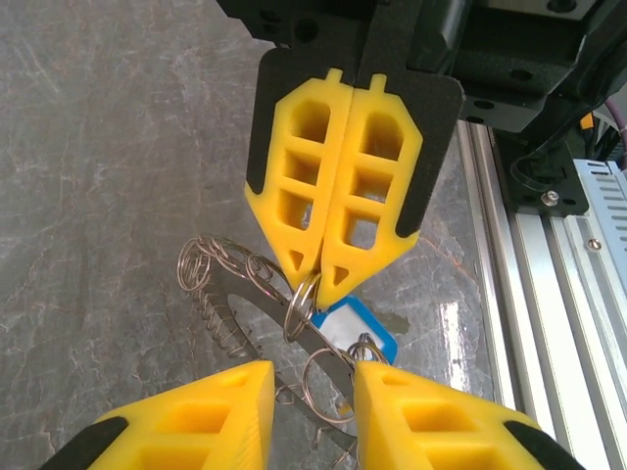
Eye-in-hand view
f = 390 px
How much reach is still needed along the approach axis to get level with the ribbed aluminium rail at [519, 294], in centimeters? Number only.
17.9
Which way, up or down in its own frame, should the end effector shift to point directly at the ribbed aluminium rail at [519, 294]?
down
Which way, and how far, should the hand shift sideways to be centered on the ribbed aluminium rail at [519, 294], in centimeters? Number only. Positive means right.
15.9
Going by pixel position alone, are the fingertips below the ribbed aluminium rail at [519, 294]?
yes
